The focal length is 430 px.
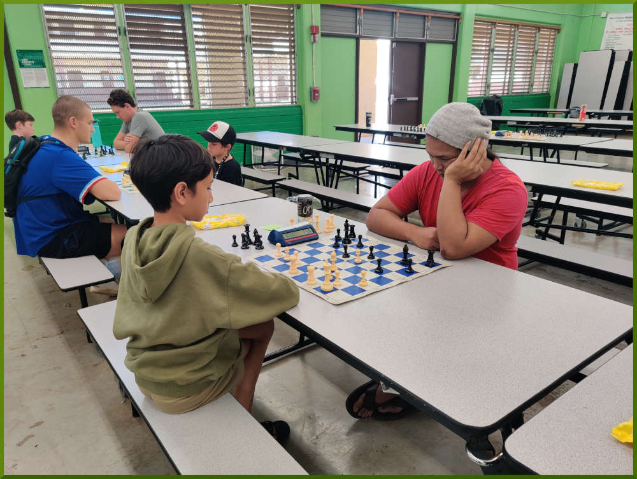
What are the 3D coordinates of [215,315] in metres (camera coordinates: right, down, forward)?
(-0.28, 0.21, 1.17)

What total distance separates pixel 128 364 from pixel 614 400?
1.23 m

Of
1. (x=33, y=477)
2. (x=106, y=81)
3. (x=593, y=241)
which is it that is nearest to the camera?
(x=33, y=477)

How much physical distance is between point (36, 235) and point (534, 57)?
13.6m

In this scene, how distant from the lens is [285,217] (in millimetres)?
2275

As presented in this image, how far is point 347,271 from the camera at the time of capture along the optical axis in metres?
1.56

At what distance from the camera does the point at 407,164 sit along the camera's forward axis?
158 inches

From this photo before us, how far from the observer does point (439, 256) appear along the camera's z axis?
5.65 feet

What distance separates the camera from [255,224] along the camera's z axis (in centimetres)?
217

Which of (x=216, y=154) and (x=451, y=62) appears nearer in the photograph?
(x=216, y=154)

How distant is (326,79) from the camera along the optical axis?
8547 mm

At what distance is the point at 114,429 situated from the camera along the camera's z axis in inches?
76.4

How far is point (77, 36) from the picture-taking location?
615 centimetres

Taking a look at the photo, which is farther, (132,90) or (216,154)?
(132,90)

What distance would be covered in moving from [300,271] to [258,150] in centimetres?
696

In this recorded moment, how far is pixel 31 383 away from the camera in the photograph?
2.26m

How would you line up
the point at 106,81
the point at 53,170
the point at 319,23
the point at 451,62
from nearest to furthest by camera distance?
1. the point at 53,170
2. the point at 106,81
3. the point at 319,23
4. the point at 451,62

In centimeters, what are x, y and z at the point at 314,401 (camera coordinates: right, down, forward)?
(-2, 80, 210)

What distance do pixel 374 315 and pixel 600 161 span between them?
29.4ft

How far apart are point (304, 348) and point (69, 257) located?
1569 millimetres

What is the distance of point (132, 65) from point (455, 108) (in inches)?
254

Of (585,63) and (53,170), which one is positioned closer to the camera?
(53,170)

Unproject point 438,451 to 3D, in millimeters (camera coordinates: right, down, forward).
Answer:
(499, 882, 1780)
